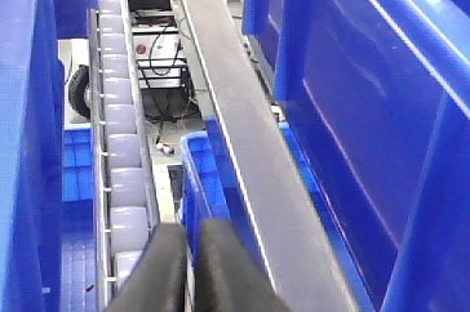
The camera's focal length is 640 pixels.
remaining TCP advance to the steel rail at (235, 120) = 23.7 cm.
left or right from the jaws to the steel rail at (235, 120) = Right.
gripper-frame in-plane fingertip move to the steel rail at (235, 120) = Right: 2.8 cm / down: 7.2 cm.
